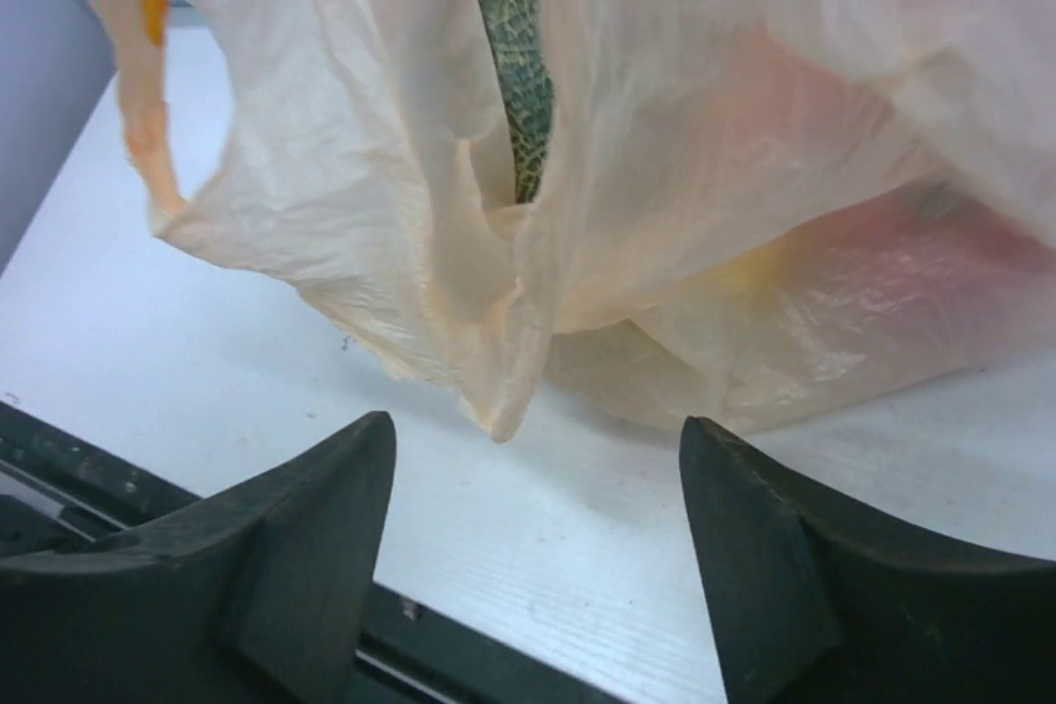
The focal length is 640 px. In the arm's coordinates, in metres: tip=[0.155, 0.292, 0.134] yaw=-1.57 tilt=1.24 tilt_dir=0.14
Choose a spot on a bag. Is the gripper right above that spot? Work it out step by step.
Bag: pixel (783, 204)
Spot straight below the gripper: (657, 496)
Offset right in the image ≈ 0.061 m
Offset up in the image ≈ 0.055 m
Image right, in the arm's axes = (cos(yaw), sin(yaw)) = (cos(-1.57), sin(-1.57)) = (0.001, -1.000)
Image up, in the arm's axes = (-sin(yaw), cos(yaw)) = (1.000, 0.001)
Move = offset right × image right + offset up × image up = 0.061 × (0.001, -1.000) + 0.055 × (1.000, 0.001) = (0.055, -0.061) m
Target = tip + move = (0.155, 0.292) + (0.055, -0.061) = (0.210, 0.231) m
Distance to move = √(0.055² + (-0.061)²) = 0.082 m
Lined up (within 0.02 m)? 0.082 ≥ 0.02, so no
